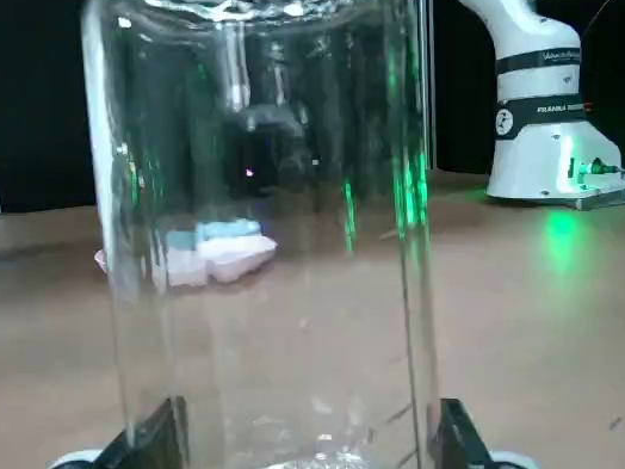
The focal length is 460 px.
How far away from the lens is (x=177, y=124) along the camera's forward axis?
0.329 ft

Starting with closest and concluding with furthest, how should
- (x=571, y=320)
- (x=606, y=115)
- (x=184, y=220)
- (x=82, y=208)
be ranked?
(x=184, y=220), (x=571, y=320), (x=606, y=115), (x=82, y=208)

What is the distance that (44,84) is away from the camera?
1.10 meters

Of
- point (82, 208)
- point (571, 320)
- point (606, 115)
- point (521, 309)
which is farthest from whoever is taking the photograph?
point (82, 208)

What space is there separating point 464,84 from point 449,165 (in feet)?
0.73

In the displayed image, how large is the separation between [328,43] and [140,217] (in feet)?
0.18

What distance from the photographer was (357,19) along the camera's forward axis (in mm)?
99

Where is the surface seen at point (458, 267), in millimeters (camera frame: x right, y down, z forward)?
(131, 30, 407)

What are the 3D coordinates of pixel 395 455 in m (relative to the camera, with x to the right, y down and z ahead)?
(0.022, 0.057, 0.116)

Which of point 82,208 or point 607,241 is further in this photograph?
point 82,208

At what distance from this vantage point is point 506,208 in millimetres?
664

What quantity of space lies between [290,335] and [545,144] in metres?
0.62

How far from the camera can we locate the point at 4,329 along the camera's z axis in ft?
1.15

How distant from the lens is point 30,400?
0.796 ft

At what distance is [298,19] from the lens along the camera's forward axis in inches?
3.90

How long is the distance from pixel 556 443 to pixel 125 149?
0.593 feet

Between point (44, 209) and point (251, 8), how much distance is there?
48.24 inches

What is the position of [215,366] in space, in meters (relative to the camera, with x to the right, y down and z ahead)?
(-0.022, 0.031, 0.107)

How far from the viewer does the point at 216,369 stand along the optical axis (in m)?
0.11

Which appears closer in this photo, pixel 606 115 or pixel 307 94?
pixel 307 94

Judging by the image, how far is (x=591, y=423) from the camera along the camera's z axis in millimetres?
180

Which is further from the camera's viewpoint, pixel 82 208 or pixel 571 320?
pixel 82 208

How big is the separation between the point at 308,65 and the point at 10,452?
208mm
